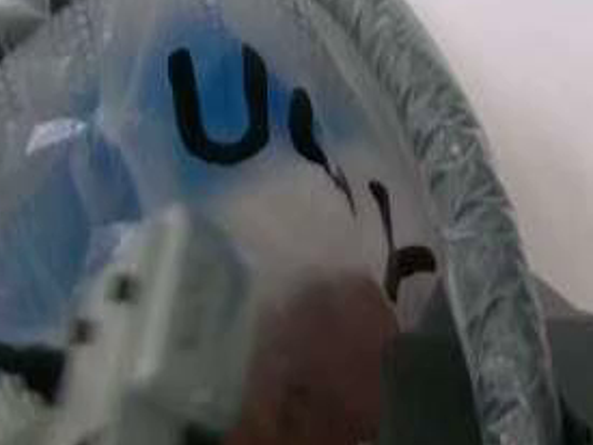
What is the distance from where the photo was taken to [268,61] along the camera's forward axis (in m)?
0.154

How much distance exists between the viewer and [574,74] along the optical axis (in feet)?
1.319

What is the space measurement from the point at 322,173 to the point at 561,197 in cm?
30.0

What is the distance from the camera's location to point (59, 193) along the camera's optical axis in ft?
0.653

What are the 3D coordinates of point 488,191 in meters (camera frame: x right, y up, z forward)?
(0.027, 0.003, 0.098)

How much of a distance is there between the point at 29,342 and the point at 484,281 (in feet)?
0.518

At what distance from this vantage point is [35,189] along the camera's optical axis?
0.656 feet

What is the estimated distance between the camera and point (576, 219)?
1.381ft

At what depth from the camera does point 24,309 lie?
0.212 metres

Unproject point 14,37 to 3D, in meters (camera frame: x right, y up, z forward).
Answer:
(-0.066, 0.032, 0.181)

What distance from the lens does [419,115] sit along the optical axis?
4.13 inches

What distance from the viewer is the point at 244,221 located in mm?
185

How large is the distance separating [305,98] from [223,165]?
33 millimetres

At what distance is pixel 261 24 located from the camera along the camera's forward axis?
0.484 ft

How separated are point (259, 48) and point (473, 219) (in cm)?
7.0

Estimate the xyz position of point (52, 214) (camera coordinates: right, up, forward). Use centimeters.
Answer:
(-6.5, 0.1, 20.2)

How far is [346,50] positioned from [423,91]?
21 millimetres
